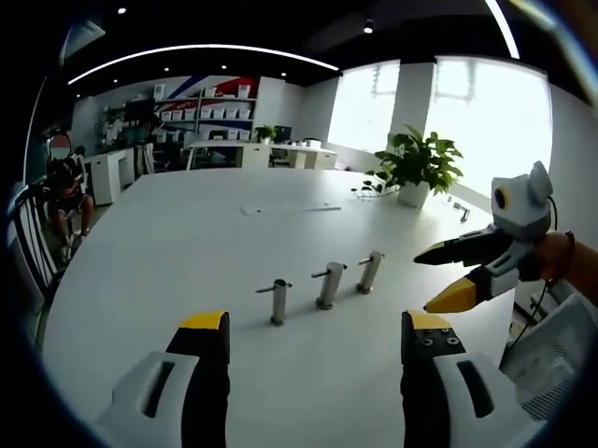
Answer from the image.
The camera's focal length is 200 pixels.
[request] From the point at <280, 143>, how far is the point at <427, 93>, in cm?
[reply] About 261.7 cm.
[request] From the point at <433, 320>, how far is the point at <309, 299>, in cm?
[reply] About 19.7 cm.
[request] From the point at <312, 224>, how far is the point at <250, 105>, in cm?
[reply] About 512.7 cm.
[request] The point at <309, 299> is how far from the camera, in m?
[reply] About 0.261 m.
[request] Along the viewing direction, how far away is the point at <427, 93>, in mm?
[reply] About 1958 mm.
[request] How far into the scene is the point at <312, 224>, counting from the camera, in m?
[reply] About 0.478 m.
